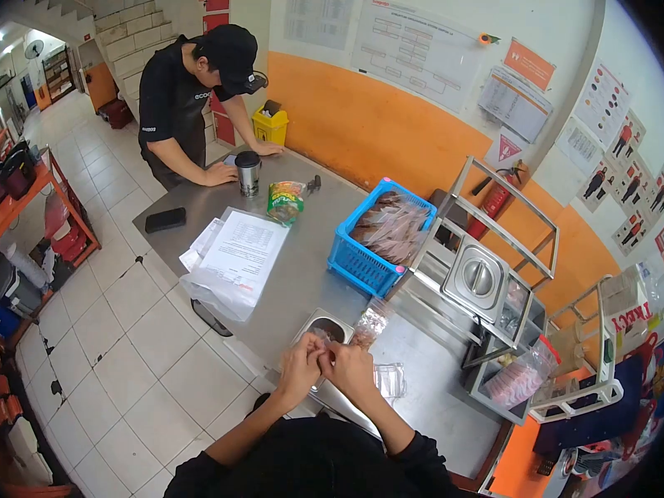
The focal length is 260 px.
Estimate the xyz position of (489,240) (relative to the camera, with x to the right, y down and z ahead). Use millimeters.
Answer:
(1133, -56, 1584)

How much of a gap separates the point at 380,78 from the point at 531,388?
6.006ft

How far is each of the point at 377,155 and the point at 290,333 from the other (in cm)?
153.3

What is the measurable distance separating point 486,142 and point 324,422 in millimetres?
1956

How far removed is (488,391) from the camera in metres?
0.564

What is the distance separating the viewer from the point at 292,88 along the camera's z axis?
6.038ft

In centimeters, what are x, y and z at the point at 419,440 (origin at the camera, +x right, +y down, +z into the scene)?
(15.9, 32.8, 32.9)

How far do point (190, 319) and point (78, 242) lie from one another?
3.574ft

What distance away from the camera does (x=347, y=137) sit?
6.089 feet

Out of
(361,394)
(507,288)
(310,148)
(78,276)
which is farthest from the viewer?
(310,148)

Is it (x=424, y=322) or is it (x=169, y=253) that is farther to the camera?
(x=424, y=322)

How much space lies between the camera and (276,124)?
6.556ft

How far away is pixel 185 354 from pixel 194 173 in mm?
998

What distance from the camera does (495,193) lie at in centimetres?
138.8

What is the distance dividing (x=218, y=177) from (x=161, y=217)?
0.877 ft

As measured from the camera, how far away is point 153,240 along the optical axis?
2.372 ft

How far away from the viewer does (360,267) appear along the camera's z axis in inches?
31.03

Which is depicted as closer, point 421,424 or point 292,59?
point 421,424

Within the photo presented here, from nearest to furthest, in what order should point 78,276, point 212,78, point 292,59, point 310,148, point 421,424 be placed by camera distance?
1. point 421,424
2. point 212,78
3. point 78,276
4. point 292,59
5. point 310,148

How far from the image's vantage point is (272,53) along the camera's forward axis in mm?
1684

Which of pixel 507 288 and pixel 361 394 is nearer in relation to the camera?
pixel 361 394

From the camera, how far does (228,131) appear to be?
2.044 metres

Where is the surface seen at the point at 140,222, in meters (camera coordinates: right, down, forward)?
(-0.691, -0.096, 0.731)
